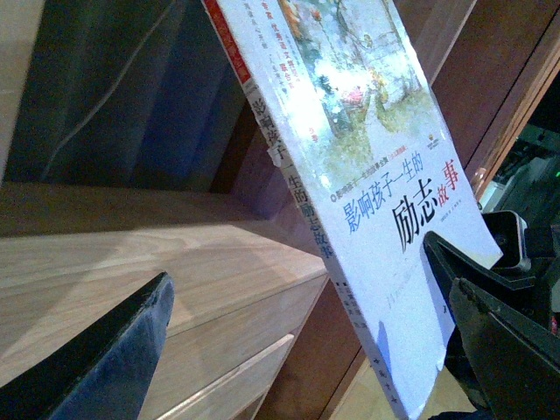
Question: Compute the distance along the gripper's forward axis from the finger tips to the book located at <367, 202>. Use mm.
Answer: 71

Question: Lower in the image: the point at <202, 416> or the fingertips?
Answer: The point at <202, 416>.

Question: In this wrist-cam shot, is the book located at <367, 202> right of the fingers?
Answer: Yes.

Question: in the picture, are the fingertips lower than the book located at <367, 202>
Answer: Yes.

